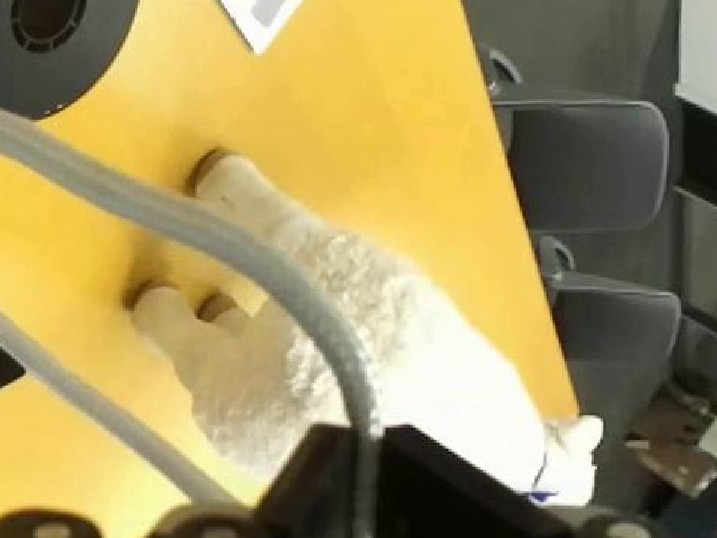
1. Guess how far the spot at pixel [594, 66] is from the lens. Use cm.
482.3 centimetres.
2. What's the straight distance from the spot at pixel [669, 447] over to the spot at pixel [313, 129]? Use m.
7.414 metres.
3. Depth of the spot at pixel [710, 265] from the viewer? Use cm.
708.5 centimetres.
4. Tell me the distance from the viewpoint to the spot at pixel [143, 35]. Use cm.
104.5 centimetres.
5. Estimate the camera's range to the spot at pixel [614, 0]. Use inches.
180.5 inches.
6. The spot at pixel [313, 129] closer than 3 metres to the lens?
Yes.
